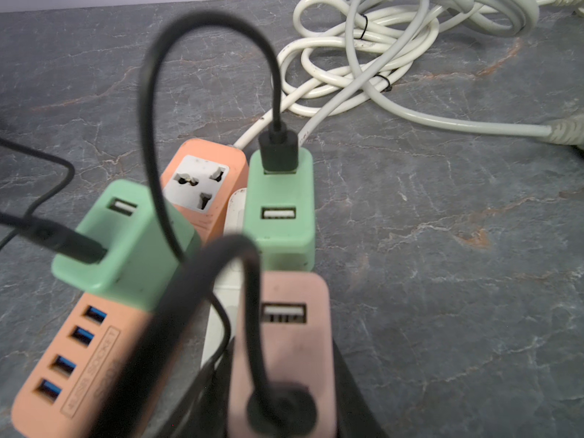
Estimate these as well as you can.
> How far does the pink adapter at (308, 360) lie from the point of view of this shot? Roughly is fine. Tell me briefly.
6 cm or so.
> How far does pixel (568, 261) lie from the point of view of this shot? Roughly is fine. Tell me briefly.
15 cm or so.
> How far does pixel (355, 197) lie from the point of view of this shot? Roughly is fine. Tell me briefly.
18 cm or so.
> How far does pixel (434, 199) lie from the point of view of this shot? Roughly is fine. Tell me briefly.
17 cm or so.
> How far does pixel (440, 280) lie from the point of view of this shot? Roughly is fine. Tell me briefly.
15 cm or so.
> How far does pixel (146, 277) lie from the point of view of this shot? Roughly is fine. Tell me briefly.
9 cm or so.
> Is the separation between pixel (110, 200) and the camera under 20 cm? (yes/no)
Yes
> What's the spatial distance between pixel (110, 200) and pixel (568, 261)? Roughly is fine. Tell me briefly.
24 cm or so.
